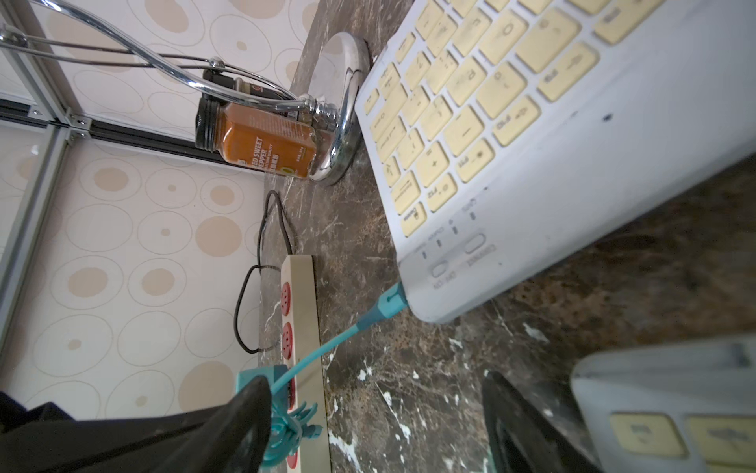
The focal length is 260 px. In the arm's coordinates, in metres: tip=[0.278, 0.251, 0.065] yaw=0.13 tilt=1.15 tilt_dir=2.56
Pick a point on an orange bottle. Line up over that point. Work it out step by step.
Orange bottle: at (258, 140)
Going straight down, the gripper lands at: (480, 363)
Gap right in the image: about -0.167 m
Gap up in the image: about 0.157 m
Image right, in the arm's axes = (cos(yaw), sin(yaw)) = (cos(0.13), sin(0.13)) = (0.992, 0.130)
Image up, in the arm's axes = (-sin(yaw), cos(yaw)) = (-0.130, 0.992)
Move = gap right * image right + gap up * image up = -0.167 * (0.992, 0.130) + 0.157 * (-0.130, 0.992) = (-0.186, 0.134) m
Goal = tip + move = (0.278, 0.251) + (-0.186, 0.134) = (0.092, 0.385) m
Length of the move = sqrt((-0.186)^2 + 0.134^2) = 0.229 m
Lined up before moving (within 0.02 m)? 0.229 >= 0.02, so no
